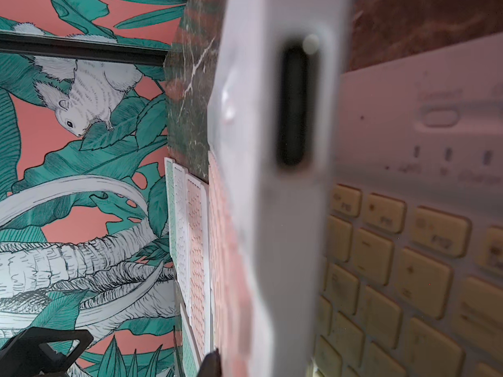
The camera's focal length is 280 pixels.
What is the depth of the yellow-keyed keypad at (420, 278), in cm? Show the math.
Real span ≈ 1.4 cm
Opposite edges: (411, 302), (430, 257)
Span in pixels = √((430 − 411)² + (302 − 257)²) = 49 px
Depth = focal length × real span ÷ span in pixels = 280 × 1.4 ÷ 49 = 8.0 cm
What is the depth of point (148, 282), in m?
0.803
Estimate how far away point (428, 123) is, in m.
0.073
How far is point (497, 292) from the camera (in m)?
0.061
